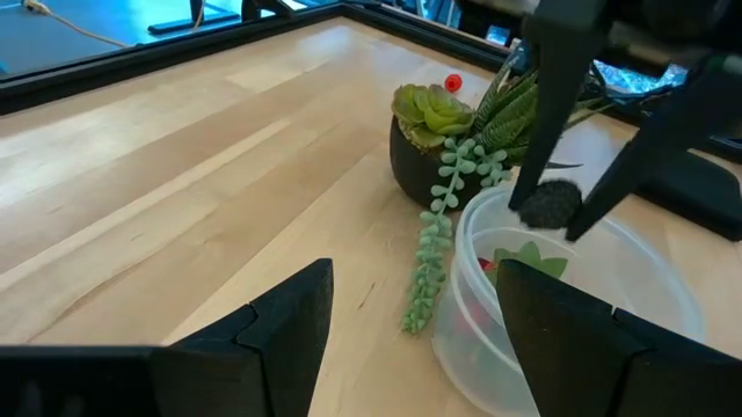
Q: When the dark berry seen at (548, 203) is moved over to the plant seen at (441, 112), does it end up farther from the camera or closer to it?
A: Farther.
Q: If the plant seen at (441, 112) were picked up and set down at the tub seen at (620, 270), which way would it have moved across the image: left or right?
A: Right.
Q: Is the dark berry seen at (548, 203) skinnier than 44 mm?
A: Yes.
